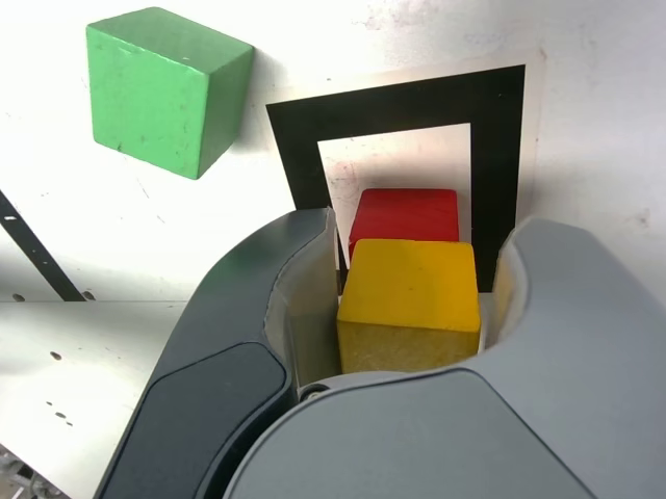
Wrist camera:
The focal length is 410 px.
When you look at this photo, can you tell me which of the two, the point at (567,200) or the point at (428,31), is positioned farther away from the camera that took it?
the point at (567,200)
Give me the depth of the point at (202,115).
~130 millimeters
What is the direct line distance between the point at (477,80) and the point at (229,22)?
~93 millimeters
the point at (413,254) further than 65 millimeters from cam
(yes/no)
yes
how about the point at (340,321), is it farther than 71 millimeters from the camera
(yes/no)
yes
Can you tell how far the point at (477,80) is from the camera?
~144 millimeters
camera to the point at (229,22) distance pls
~148 millimeters
